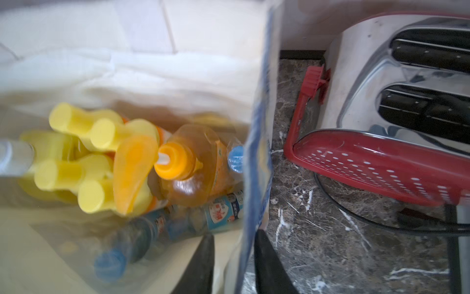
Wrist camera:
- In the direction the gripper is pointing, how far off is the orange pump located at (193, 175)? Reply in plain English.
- Depth-wise, along the approach, the orange pump located at (193, 175) lies in front of the fingers by 86 mm.
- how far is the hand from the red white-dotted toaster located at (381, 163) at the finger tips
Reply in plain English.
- The straight-line distance between the gripper tips and the red white-dotted toaster located at (381, 163) is 181 mm.
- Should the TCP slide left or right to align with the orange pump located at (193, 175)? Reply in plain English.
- In this image, the orange pump located at (193, 175) sits on the gripper's left.
